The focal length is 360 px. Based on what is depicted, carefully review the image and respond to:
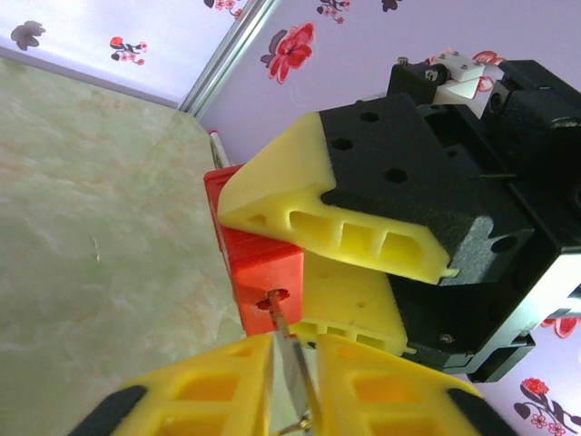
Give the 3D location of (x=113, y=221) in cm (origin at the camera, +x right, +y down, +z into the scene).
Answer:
(-17.3, 0.3, 34.6)

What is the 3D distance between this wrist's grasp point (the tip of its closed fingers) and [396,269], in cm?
3.1

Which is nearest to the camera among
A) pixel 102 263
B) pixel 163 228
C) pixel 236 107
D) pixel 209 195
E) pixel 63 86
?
pixel 209 195

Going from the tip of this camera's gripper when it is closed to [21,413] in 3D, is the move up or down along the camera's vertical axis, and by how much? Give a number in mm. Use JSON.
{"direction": "down", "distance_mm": 76}

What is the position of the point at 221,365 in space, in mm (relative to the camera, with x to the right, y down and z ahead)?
(-14, 30, 72)

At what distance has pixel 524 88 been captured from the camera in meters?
0.100

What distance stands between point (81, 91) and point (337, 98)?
400mm

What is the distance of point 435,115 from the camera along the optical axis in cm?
11.6

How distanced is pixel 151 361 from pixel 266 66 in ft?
1.914

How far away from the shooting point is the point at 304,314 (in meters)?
0.123

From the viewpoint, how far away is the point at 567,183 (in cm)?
8.6

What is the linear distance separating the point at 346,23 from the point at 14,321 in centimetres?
62.4

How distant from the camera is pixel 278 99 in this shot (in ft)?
2.228

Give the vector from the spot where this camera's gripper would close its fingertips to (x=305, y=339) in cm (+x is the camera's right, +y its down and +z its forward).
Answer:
(0.4, 1.5, 3.7)

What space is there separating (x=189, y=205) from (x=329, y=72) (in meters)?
0.360

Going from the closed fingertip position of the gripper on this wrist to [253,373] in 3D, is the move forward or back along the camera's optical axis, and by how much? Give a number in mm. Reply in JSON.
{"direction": "back", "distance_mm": 27}

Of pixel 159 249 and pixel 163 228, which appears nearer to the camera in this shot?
pixel 159 249

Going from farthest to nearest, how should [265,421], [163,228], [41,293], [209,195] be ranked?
1. [163,228]
2. [41,293]
3. [209,195]
4. [265,421]

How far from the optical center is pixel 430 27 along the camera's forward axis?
0.559 meters

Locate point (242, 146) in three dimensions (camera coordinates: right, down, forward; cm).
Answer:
(-9.6, -14.3, 71.9)

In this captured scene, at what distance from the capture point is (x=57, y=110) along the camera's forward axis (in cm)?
42.0

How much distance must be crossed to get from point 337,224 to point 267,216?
18 mm

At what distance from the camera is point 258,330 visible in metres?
0.117

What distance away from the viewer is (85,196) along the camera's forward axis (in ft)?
1.136

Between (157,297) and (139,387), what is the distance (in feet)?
0.882

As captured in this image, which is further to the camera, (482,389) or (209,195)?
(482,389)

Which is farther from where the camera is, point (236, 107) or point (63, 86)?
point (236, 107)
